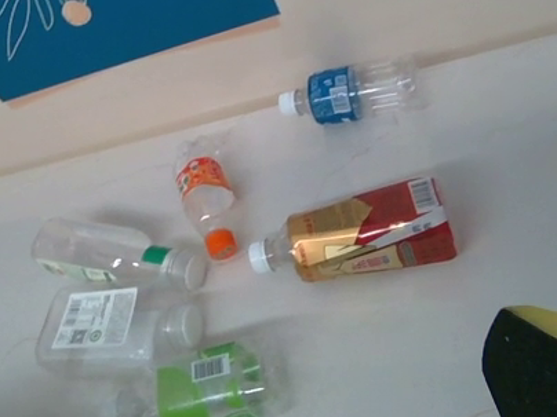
1. When handing tools across in bottom-to-top image order, which of the white label located at x=97, y=317 or the bottle located at x=82, y=251 passes over first?
the white label
2. If this image were projected onto a see-through screen, is the bottle located at x=82, y=251 on the right or left for viewers on the projector's side?
left
3. Which side should I shove the white label located at x=97, y=317 from, left or right, so it slides out of the frame across the closer side edge?
right
